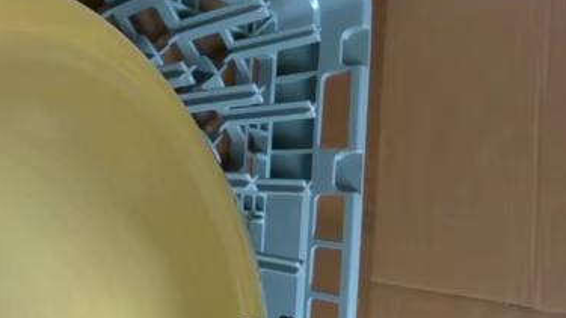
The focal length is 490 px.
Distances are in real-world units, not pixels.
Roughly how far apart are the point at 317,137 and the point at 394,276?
256 millimetres

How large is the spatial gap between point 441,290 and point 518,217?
0.360ft

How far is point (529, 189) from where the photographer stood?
0.475m

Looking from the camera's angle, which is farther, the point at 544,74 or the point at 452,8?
the point at 452,8

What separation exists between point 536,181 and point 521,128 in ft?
0.175

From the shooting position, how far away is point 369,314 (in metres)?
0.576

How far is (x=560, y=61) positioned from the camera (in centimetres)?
47.2

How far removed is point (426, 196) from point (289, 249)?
237 millimetres

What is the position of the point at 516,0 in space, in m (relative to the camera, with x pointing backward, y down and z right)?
(-0.507, -0.158, 0.233)

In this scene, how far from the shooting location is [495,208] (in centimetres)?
49.5

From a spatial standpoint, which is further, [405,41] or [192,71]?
[405,41]

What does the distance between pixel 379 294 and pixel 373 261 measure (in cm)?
3.9

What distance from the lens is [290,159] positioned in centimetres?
39.4

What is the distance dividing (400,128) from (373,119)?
36 mm

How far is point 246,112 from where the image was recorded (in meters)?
0.371

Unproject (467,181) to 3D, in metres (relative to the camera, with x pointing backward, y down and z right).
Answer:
(-0.517, 0.024, 0.190)

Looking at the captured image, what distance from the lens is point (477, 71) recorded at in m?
0.524

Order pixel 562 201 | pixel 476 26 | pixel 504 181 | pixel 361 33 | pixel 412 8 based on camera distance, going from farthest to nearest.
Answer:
pixel 412 8 > pixel 476 26 > pixel 504 181 > pixel 562 201 > pixel 361 33

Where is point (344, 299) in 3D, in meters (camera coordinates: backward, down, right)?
(-0.358, 0.103, 0.045)

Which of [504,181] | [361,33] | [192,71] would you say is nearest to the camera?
[192,71]

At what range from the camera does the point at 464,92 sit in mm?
532

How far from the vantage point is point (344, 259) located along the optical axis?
36.2 centimetres

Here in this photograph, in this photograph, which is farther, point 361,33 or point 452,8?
point 452,8
